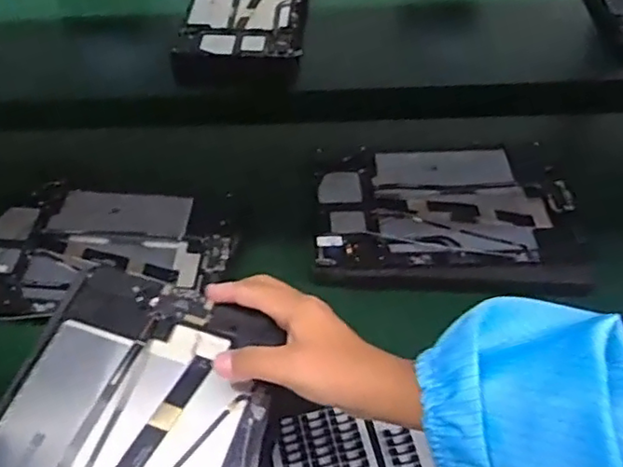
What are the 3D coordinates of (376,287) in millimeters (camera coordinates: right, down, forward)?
(56, 48, 574)

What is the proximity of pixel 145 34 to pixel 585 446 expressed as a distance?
4.184 feet

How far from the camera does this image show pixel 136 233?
0.59 m

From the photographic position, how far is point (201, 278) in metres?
0.56

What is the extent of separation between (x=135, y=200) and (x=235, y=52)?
261mm

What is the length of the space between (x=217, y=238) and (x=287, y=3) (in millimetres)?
416

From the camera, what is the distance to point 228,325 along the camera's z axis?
40.2 cm

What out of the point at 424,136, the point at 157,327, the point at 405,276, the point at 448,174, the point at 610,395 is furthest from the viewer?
the point at 424,136

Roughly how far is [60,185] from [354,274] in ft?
1.02

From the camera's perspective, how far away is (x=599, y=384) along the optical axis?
296 millimetres

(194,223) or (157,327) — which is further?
(194,223)

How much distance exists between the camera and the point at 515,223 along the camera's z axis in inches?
23.94

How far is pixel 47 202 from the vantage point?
60.8 cm

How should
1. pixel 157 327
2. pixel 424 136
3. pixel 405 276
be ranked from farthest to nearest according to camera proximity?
pixel 424 136 > pixel 405 276 > pixel 157 327

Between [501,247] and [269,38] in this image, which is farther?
[269,38]

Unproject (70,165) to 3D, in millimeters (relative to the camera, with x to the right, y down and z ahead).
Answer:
(-250, -71, 630)

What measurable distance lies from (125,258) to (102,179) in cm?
11.0

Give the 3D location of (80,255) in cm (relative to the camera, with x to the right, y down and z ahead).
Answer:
(-21.5, 2.1, 56.9)

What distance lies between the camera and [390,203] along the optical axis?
2.027 feet

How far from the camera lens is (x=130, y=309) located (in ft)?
1.33

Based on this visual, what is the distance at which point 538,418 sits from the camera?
306 millimetres

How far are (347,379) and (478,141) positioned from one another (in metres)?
0.43

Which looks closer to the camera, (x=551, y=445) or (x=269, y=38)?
(x=551, y=445)
